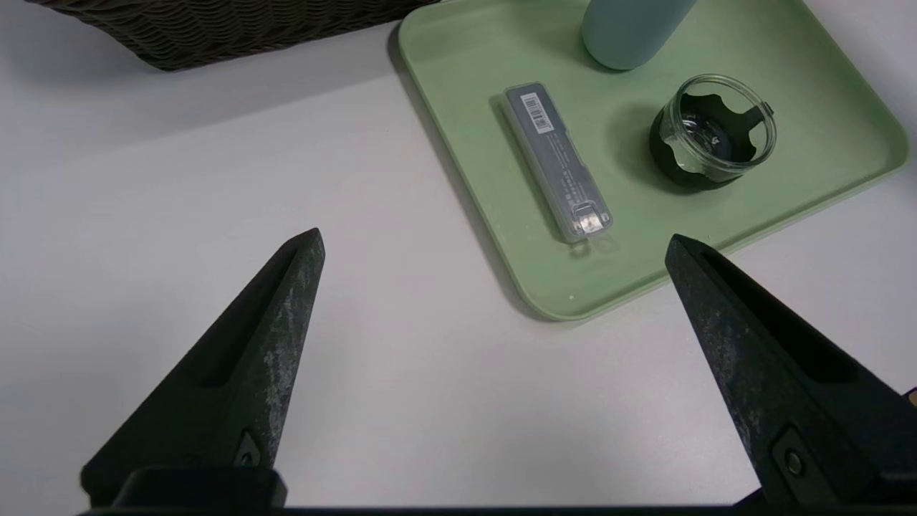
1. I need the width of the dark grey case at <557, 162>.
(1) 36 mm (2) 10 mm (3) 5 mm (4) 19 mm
(1) 36 mm
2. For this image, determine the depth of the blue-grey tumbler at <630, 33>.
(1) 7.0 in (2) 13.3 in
(2) 13.3 in
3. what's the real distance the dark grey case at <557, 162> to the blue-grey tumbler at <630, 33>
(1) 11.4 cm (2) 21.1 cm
(1) 11.4 cm
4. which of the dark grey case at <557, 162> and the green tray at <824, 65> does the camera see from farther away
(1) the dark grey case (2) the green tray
(2) the green tray
